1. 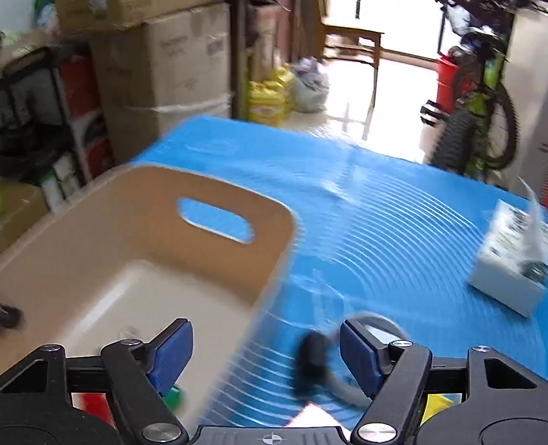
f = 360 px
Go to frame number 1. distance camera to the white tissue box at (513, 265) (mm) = 333
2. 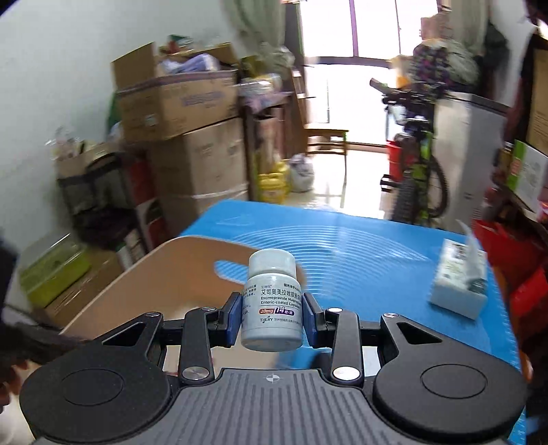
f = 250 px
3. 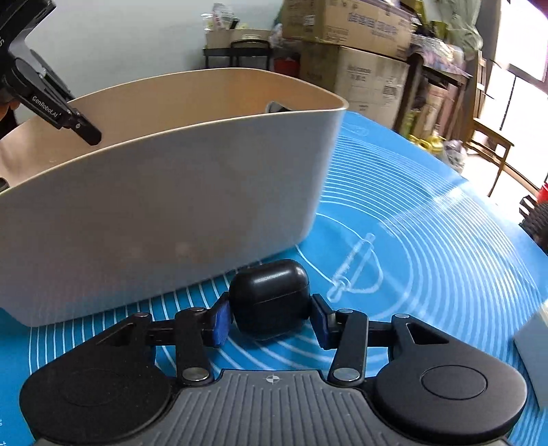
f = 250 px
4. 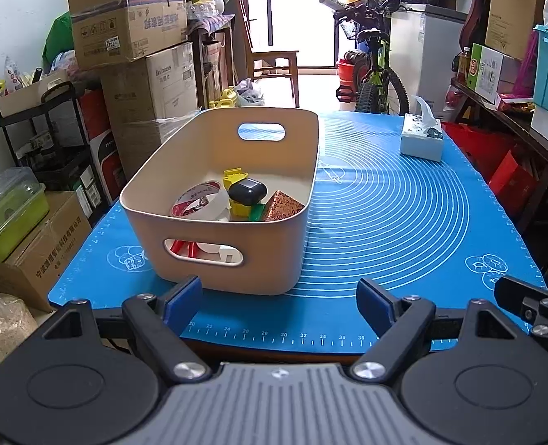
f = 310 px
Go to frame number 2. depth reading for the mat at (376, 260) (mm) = 444
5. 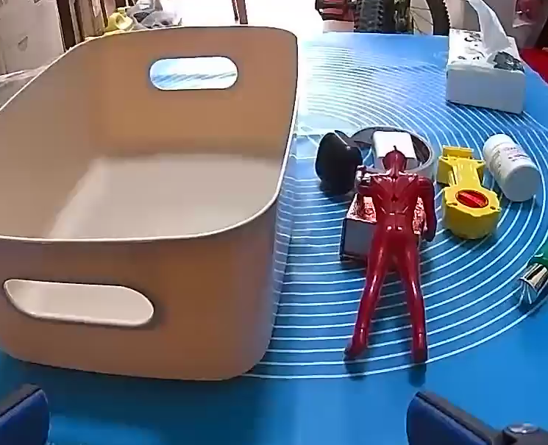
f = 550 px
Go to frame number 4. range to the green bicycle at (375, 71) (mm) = 1088
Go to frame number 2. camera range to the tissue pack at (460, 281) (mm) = 302
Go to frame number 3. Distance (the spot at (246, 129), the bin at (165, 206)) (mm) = 49
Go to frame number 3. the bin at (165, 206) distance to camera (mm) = 108
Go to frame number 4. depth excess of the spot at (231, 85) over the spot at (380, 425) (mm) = 1999
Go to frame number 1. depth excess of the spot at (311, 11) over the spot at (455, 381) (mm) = 1647
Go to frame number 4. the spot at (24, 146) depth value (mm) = 935
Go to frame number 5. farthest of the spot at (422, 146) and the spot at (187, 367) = spot at (422, 146)
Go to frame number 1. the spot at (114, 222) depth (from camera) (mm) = 348
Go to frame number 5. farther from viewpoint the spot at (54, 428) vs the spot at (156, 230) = spot at (156, 230)
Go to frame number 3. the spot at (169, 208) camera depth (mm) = 110
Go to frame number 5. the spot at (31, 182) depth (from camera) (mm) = 383
